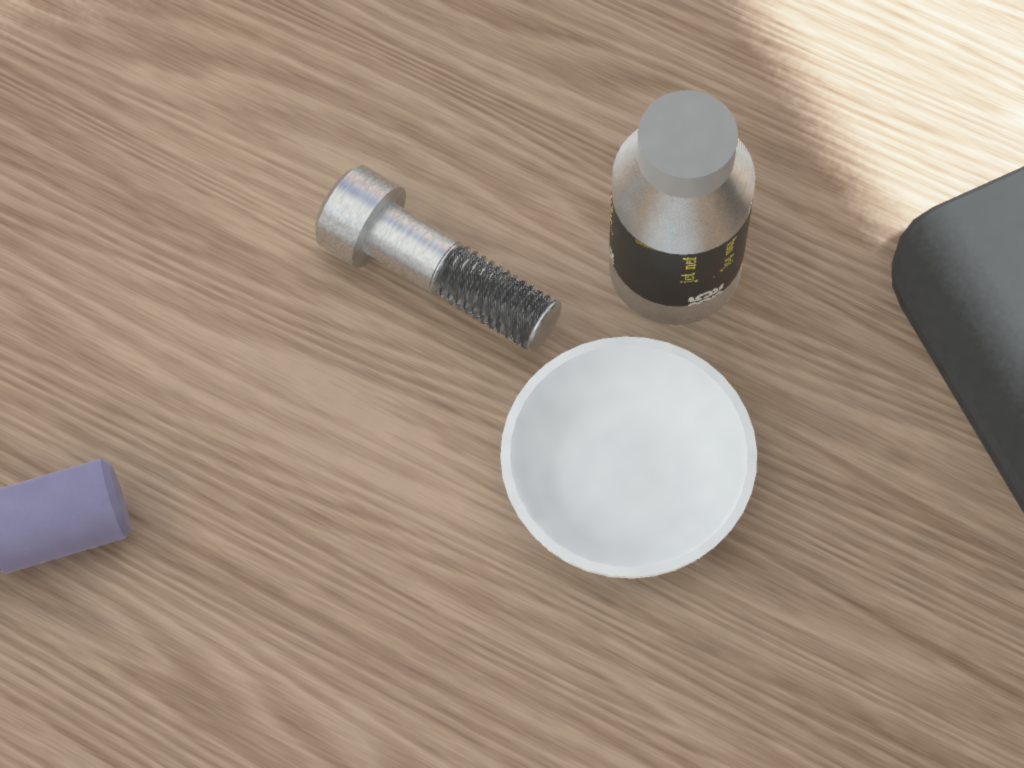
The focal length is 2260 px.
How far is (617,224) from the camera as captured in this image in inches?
28.17

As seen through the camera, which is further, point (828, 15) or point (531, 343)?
point (828, 15)

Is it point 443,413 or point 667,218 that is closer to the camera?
point 667,218

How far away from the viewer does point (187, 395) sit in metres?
0.75

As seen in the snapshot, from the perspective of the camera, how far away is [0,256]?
771 millimetres

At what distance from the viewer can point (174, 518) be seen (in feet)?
2.40

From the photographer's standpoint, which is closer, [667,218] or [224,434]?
[667,218]

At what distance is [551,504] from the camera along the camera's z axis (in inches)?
28.57

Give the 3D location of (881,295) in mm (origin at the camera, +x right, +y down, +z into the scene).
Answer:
(124, -30, 757)

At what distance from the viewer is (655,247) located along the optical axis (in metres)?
0.70

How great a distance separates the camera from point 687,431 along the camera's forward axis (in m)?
0.73

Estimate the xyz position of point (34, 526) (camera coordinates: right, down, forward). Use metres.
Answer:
(-0.149, 0.044, 0.705)

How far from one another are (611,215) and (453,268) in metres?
0.06

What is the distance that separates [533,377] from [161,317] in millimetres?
131

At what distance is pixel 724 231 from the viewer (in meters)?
0.70

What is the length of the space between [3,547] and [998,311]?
329 millimetres

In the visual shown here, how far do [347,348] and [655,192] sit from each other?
0.13m
